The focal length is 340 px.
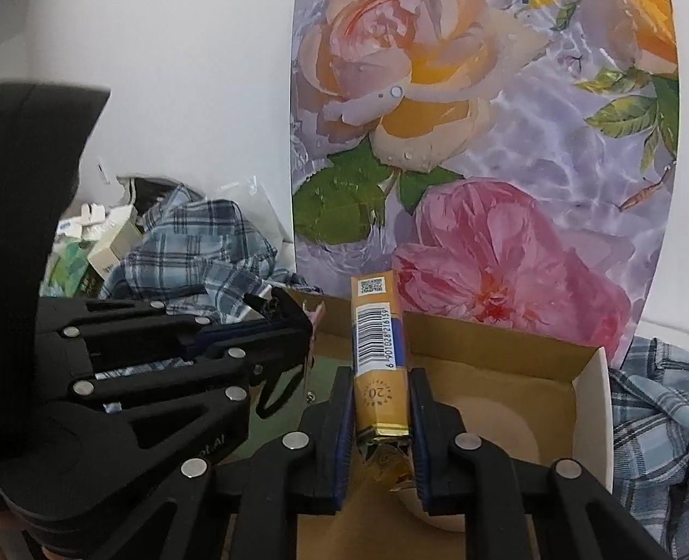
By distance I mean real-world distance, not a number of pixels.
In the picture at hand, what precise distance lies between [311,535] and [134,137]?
0.728 metres

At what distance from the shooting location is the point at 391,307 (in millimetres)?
134

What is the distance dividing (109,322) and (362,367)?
0.109m

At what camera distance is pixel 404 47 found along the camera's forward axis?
19.0cm

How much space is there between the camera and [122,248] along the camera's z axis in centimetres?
35.6

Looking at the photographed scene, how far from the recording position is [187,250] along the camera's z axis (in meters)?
0.343

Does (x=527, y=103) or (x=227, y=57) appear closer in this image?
(x=527, y=103)

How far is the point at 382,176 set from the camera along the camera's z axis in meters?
0.239

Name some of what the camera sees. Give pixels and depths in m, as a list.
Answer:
- cardboard box [592,391]: 0.146 m
- gold pack [380,358]: 0.117 m

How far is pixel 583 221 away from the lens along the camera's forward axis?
159 mm

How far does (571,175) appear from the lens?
156 millimetres

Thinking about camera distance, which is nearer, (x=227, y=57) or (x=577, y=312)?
(x=577, y=312)

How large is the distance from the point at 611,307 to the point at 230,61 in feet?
1.459

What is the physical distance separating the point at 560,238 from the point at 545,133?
6.5cm

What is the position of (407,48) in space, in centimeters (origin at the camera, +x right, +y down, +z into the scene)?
(4.0, -16.2, 18.9)

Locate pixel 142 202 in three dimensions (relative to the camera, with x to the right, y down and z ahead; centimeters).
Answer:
(-34.9, -13.3, 48.7)

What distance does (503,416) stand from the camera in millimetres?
163
